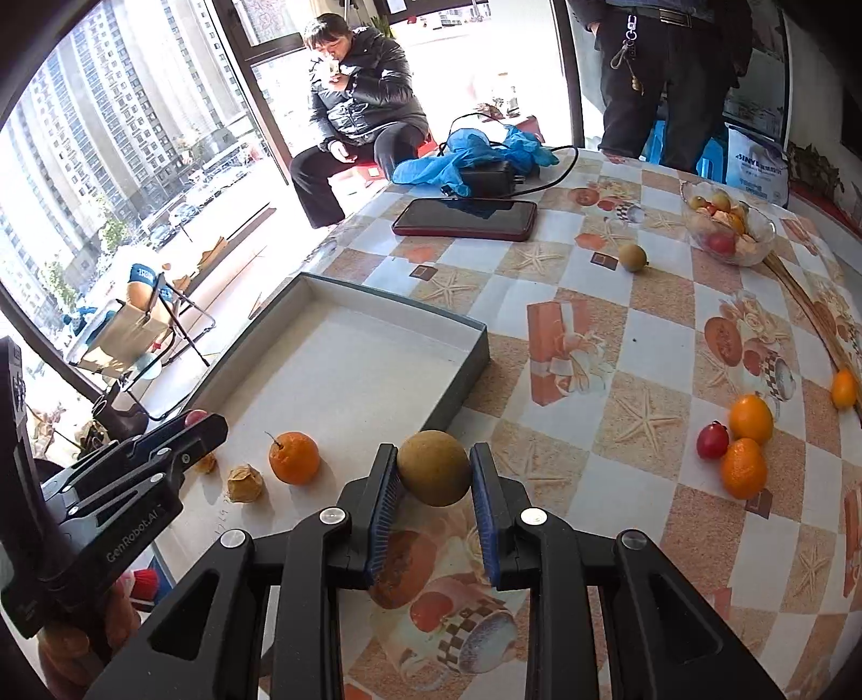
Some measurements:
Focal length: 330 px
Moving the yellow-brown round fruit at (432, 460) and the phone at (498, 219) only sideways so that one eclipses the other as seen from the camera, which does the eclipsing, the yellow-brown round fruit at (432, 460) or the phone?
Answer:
the yellow-brown round fruit
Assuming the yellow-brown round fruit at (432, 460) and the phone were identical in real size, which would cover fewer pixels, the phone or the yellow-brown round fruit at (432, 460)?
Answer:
the phone
